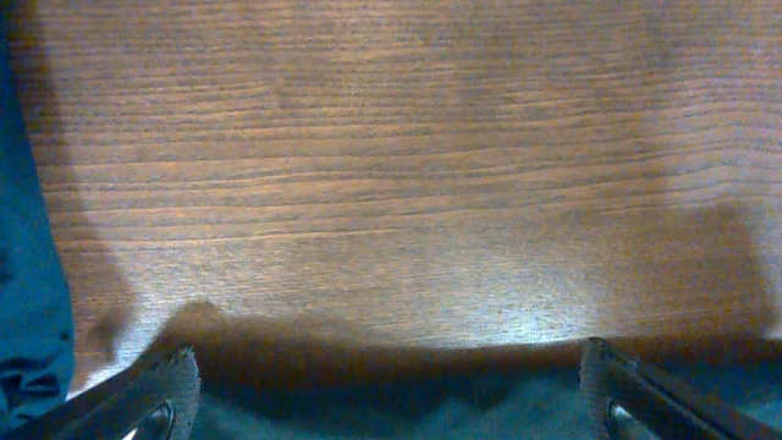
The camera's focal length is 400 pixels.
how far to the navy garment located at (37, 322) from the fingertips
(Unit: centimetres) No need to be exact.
about 14 cm
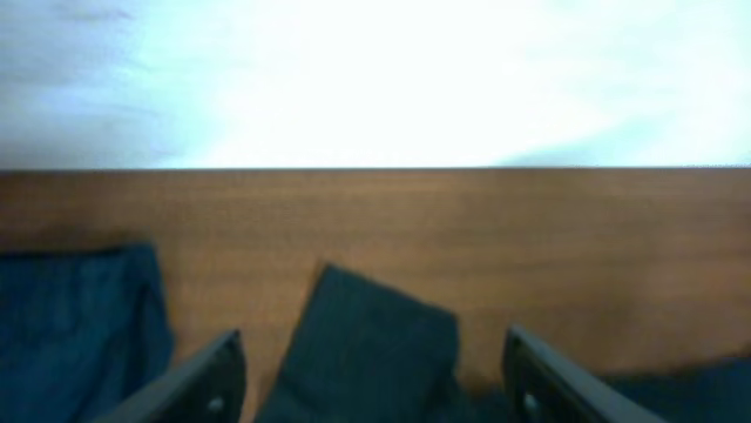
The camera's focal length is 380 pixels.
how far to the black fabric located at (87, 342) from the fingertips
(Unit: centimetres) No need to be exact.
about 26 cm
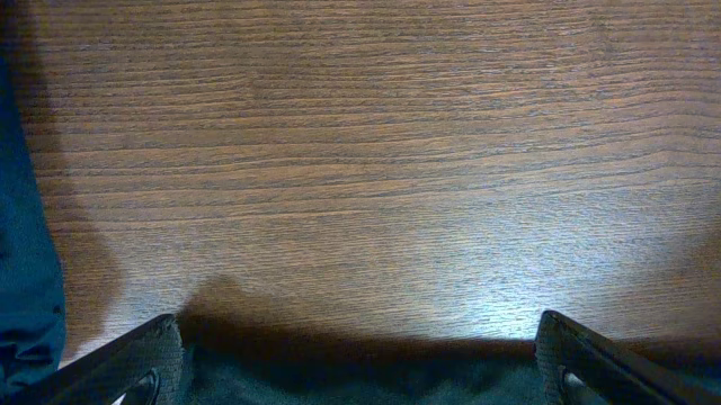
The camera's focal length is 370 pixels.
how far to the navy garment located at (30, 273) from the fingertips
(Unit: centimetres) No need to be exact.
about 14 cm
